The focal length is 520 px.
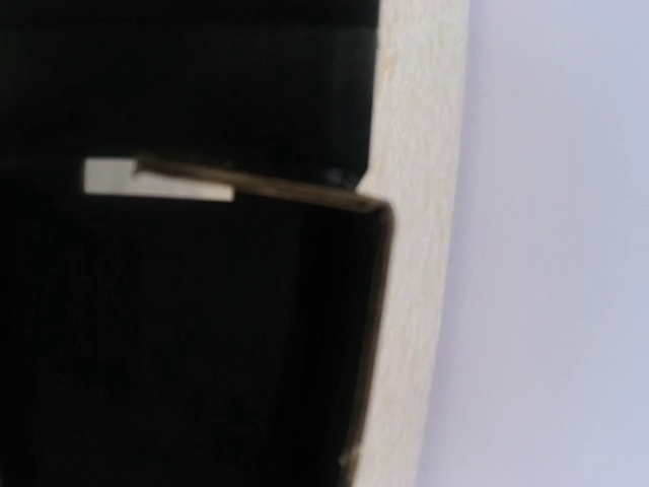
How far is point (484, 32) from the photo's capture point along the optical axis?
52.5 cm

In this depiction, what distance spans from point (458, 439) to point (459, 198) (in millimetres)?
265

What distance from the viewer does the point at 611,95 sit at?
466 mm

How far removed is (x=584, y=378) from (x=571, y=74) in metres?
0.31

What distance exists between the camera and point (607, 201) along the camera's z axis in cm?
47.1

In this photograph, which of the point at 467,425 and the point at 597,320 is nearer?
the point at 597,320

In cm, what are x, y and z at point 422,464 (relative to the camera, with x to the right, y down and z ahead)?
(11.8, 25.2, 56.0)

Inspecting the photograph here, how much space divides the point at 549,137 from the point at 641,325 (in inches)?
8.24

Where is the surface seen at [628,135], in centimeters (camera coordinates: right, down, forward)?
(30.5, -10.7, 46.0)

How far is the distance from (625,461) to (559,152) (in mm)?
323

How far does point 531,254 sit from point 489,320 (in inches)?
3.24

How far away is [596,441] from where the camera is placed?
473 millimetres

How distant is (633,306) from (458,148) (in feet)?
0.78

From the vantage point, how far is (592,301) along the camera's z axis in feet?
1.57

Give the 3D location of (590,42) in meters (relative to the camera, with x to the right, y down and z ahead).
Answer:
(0.278, -0.207, 0.474)

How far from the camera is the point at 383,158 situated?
0.35 metres

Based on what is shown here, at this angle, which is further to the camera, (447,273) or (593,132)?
(447,273)

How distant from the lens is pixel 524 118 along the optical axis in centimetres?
50.8

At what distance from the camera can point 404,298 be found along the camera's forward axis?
1.388 ft

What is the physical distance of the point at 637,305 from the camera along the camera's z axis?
458 millimetres

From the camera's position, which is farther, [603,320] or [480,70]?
[480,70]
